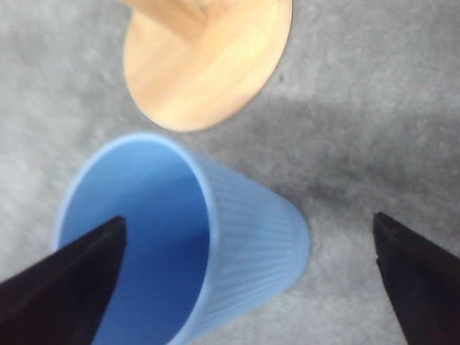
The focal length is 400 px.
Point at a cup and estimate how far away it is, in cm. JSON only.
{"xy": [218, 244], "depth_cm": 12.7}
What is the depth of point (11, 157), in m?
0.403
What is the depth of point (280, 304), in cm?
22.1
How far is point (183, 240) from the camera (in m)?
0.221
